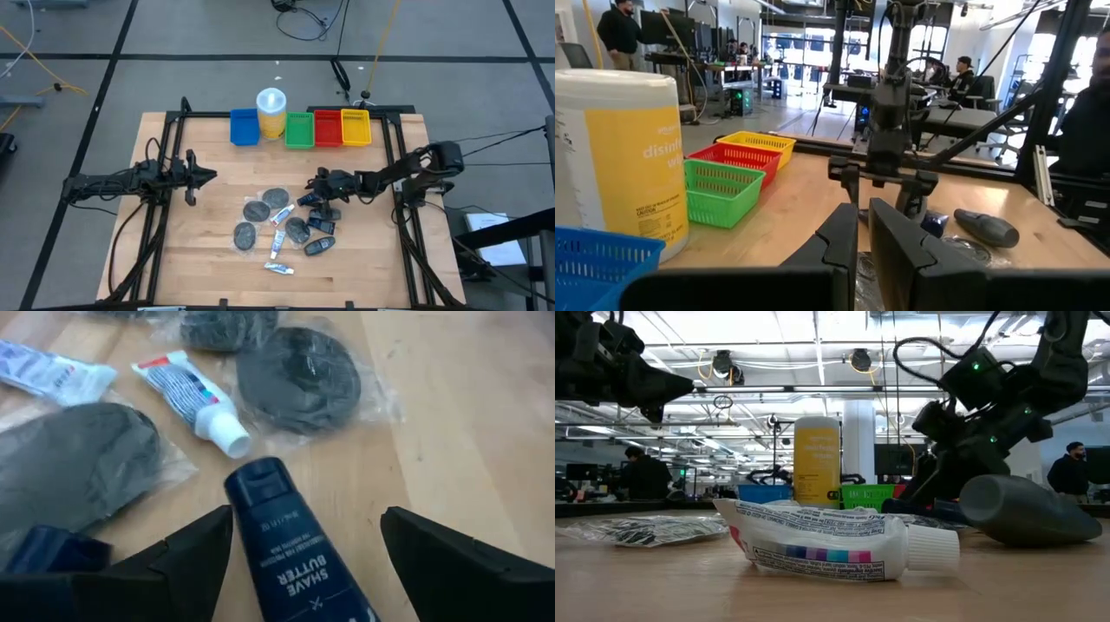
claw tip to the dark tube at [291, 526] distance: 9 millimetres
